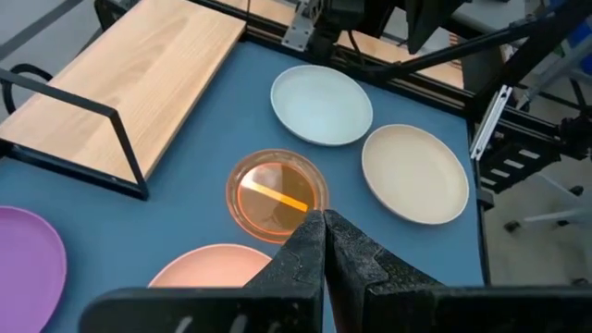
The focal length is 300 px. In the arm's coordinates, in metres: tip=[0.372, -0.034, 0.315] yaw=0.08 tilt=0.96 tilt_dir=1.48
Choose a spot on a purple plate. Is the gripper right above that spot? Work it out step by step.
Purple plate: at (31, 245)
Going straight down, the gripper lands at: (247, 324)
Error right in the picture: about -0.263 m
Error up in the picture: about 0.075 m
Picture right, in the arm's axes = (cos(yaw), sin(yaw)) = (cos(0.08), sin(0.08)) = (0.997, 0.080)
Picture up, in the arm's axes = (-sin(yaw), cos(yaw)) = (-0.080, 0.997)
Move = error right * picture right + error up * picture up = -0.263 * (0.997, 0.080) + 0.075 * (-0.080, 0.997) = (-0.268, 0.054) m
Target = tip + move = (0.372, -0.034) + (-0.268, 0.054) = (0.104, 0.020) m
Length of the move = sqrt((-0.268)^2 + 0.054^2) = 0.273 m
Lined up (within 0.02 m)? 0.273 >= 0.02, so no
